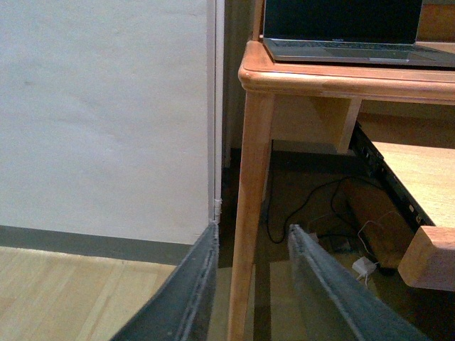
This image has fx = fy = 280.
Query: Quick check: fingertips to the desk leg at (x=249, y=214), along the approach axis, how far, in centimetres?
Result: The fingertips would draw level with the desk leg at (x=249, y=214) after a forward move of 29.8 centimetres.
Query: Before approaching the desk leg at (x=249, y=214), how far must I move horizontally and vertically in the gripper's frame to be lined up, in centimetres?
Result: Aligning the claw with the desk leg at (x=249, y=214) in the gripper's own frame takes 2.8 centimetres to the right and 22.3 centimetres down.
